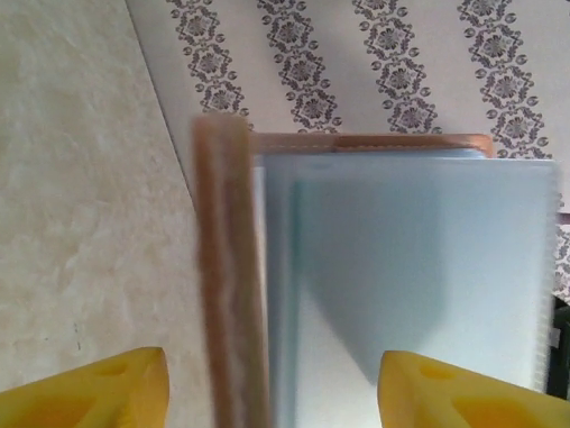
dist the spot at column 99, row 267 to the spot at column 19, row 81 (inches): 6.6
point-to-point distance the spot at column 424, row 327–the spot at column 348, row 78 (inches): 23.5
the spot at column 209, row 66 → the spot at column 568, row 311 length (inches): 23.0
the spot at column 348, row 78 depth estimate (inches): 26.0
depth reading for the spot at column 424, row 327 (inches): 4.5
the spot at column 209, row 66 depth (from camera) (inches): 27.0
